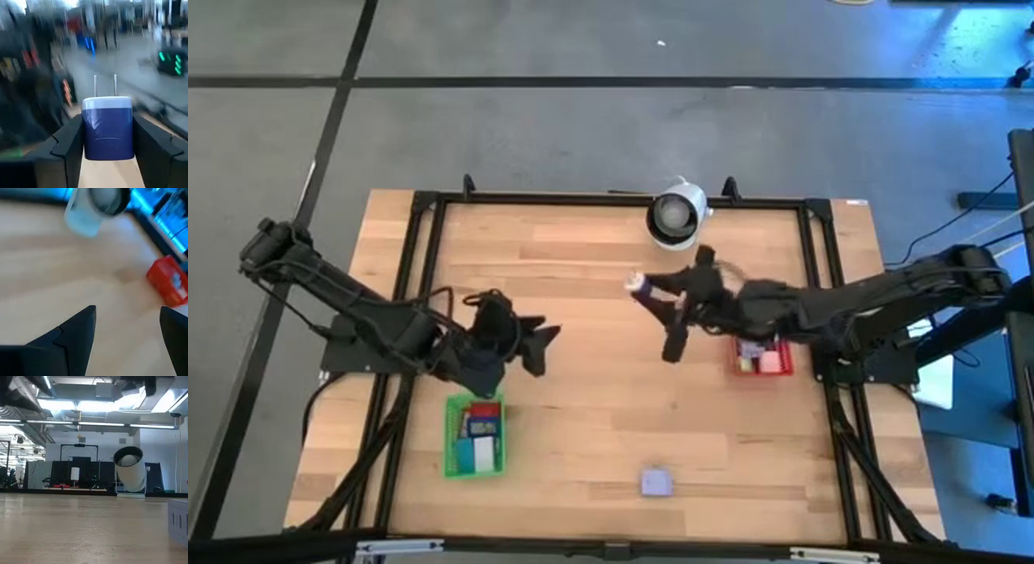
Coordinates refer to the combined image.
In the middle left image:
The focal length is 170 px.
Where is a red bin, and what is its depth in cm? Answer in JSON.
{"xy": [172, 282], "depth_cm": 47.6}
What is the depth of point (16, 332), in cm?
25.8
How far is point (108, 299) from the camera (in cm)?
39.5
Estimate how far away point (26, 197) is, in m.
0.417
